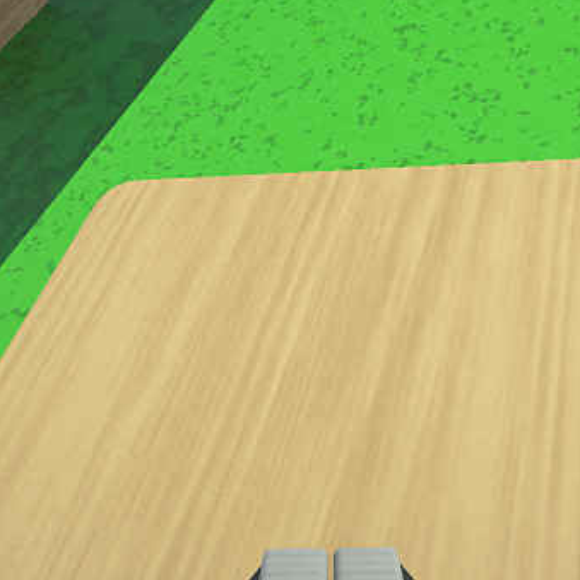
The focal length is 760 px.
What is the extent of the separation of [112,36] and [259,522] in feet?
8.946

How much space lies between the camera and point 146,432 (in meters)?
0.257

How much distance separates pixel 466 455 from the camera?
0.691 feet

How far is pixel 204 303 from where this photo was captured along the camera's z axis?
0.288m

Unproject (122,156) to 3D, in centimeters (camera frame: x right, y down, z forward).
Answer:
(-8.1, -6.5, 37.6)

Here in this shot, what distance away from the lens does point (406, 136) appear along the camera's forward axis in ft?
1.027

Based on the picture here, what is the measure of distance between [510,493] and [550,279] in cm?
7.5

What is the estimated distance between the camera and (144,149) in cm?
37.3

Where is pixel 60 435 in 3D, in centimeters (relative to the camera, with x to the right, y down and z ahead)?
(-8.0, 5.1, 26.9)

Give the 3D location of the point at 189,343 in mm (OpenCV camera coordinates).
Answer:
(-37, 19, 277)

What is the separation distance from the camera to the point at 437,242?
0.268 metres

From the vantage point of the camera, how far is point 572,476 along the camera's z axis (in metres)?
0.196

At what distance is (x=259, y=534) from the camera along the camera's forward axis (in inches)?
8.56

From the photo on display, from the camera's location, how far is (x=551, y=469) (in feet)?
0.654

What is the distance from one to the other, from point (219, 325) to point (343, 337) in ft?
0.162
